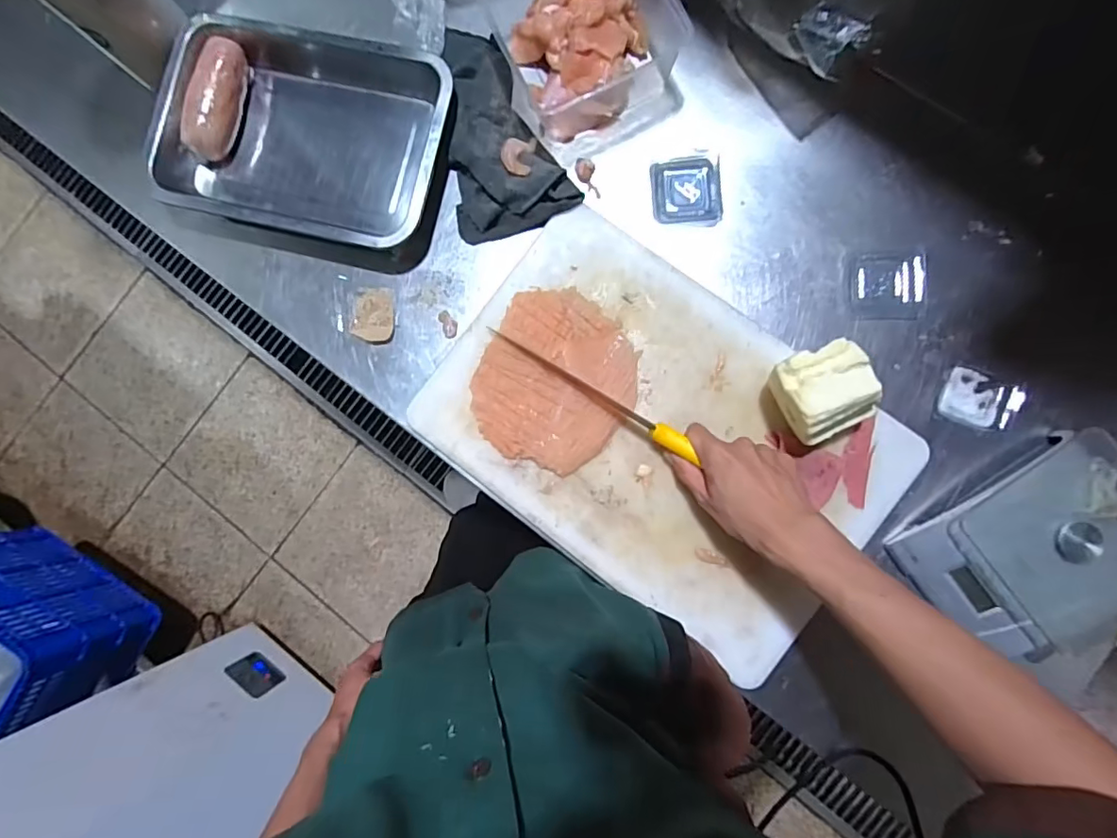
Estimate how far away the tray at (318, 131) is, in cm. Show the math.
Endpoints: (157, 102), (436, 158)
Actual size ~ 30.9 cm
Size in the image = sqrt((436 - 157)**2 + (158 - 102)**2) = 285 px
Focal length ~ 530 px
Distance = focal length * actual size / size in the image = 530 * 30.9 / 285 = 57.5 cm
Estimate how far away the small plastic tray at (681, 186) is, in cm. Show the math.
Endpoints: (651, 191), (721, 191)
Actual size ~ 7.3 cm
Size in the image = 721 - 651 = 70 px
Distance = focal length * actual size / size in the image = 530 * 7.3 / 70 = 55.3 cm
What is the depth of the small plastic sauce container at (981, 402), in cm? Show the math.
Endpoints: (942, 386), (1018, 414)
Actual size ~ 7.8 cm
Size in the image = sqrt((1018 - 942)**2 + (414 - 386)**2) = 81 px
Distance = focal length * actual size / size in the image = 530 * 7.8 / 81 = 51.0 cm
